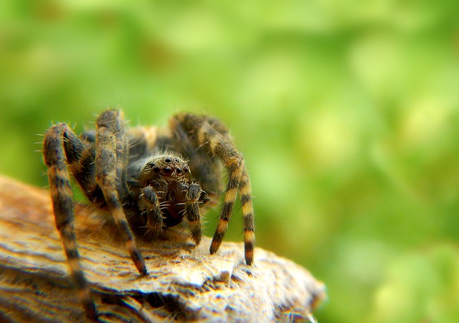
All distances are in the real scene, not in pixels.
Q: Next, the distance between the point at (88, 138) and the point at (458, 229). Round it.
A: 4 centimetres
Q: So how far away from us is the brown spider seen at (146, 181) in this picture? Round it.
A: 5 centimetres
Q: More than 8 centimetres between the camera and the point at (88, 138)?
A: no
